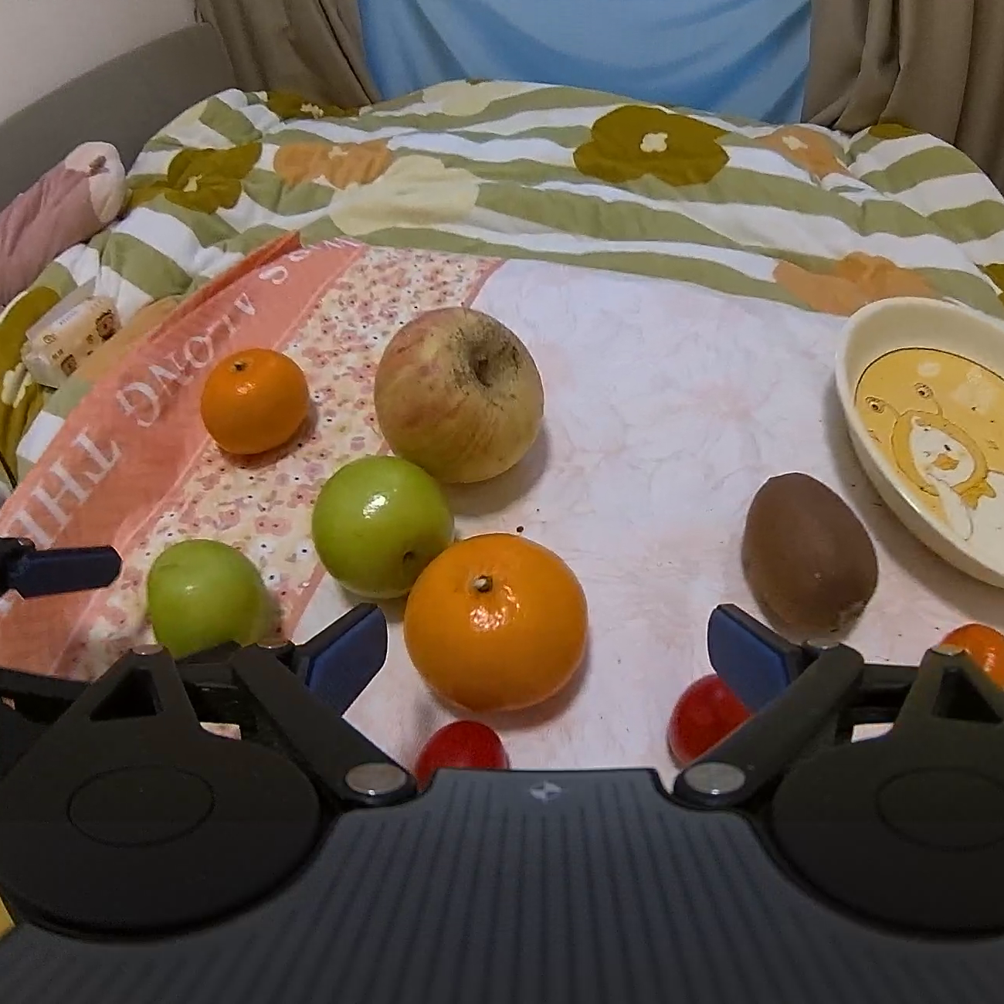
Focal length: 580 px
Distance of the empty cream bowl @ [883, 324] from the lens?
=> The empty cream bowl @ [883, 324] sits about 28.3 cm away.
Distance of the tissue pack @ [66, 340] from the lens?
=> The tissue pack @ [66, 340] sits about 56.7 cm away.
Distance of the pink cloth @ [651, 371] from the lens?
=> The pink cloth @ [651, 371] sits about 29.8 cm away.
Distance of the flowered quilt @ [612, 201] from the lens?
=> The flowered quilt @ [612, 201] sits about 74.8 cm away.
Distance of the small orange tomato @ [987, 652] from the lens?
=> The small orange tomato @ [987, 652] sits about 16.1 cm away.
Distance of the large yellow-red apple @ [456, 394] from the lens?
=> The large yellow-red apple @ [456, 394] sits about 21.0 cm away.
